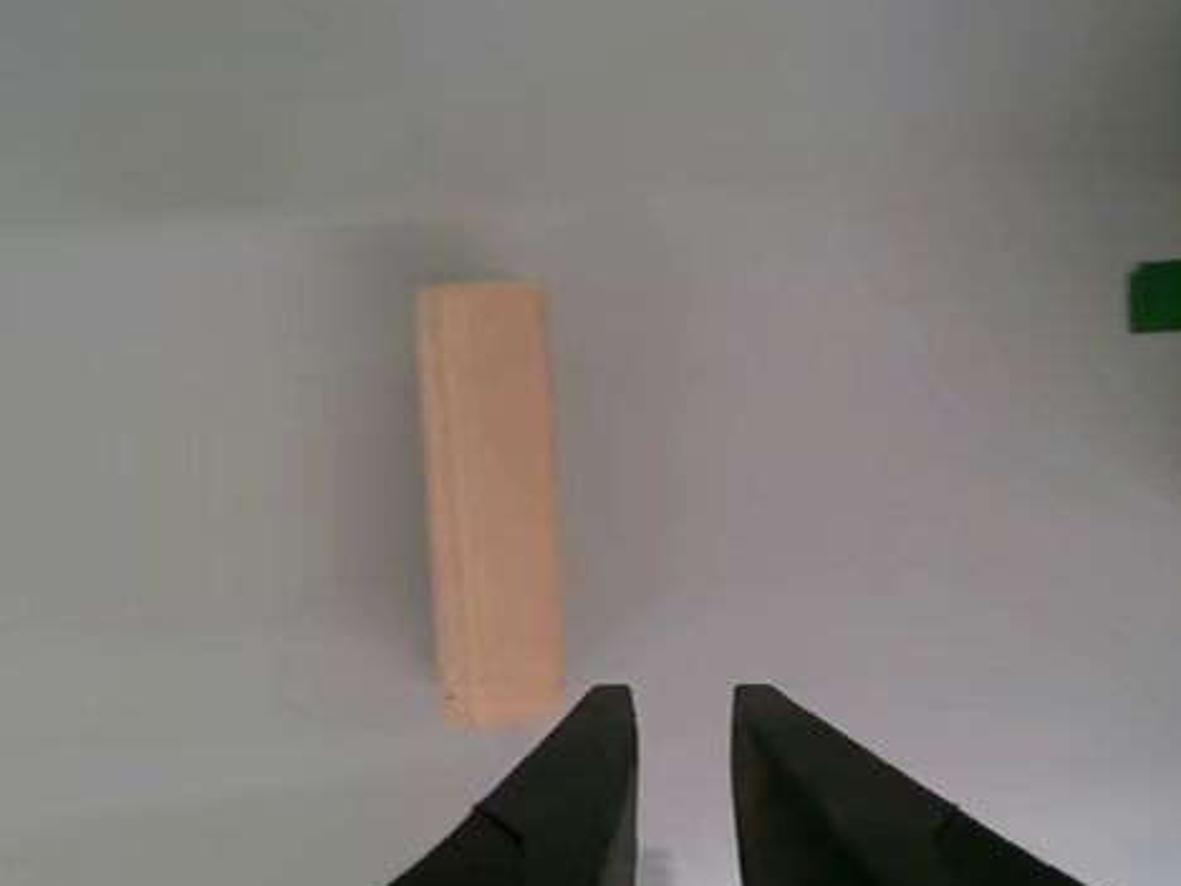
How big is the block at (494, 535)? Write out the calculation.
True size: about 12.2 cm
Opposite edges: (480, 282), (506, 726)
Apparent size = sqrt((506 - 480)^2 + (726 - 282)^2) = 445 px
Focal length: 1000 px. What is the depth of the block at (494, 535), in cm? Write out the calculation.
Distance from the camera = focal length * true size / apparent size = 1000 * 12.2 / 445 = 27.4 cm
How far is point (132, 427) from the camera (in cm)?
32.5
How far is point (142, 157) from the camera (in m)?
0.324
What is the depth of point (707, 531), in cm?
33.9
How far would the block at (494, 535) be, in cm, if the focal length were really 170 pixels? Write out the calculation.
Distance from the camera = focal length * true size / apparent size = 170 * 12.2 / 445 = 4.7 cm
